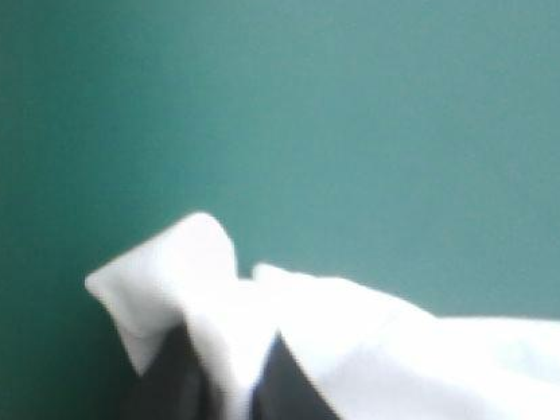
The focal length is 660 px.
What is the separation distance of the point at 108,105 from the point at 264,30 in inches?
1.54

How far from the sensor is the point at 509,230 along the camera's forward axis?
0.485 feet

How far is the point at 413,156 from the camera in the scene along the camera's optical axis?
148 mm

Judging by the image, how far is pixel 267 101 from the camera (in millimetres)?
146

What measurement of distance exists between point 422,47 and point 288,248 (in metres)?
0.056

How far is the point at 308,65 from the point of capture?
0.491 ft

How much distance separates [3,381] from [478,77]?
120 millimetres

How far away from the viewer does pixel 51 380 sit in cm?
12.9

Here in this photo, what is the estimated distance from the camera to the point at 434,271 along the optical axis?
14.3cm

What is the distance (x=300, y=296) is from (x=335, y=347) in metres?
0.010

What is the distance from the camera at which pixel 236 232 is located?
13.9 centimetres

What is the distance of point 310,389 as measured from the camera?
0.304ft

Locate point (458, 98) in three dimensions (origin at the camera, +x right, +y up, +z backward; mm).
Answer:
(40, 25, -153)

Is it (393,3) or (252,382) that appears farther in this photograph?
(393,3)

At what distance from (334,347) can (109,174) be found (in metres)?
0.059

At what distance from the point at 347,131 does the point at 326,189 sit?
14 mm

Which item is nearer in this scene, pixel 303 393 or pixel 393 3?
pixel 303 393

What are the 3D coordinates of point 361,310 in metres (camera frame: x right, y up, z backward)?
(0.014, -0.018, -0.119)

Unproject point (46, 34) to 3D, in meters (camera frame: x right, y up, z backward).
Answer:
(-0.051, 0.039, -0.143)

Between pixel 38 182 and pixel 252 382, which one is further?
pixel 38 182

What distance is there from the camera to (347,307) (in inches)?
4.67
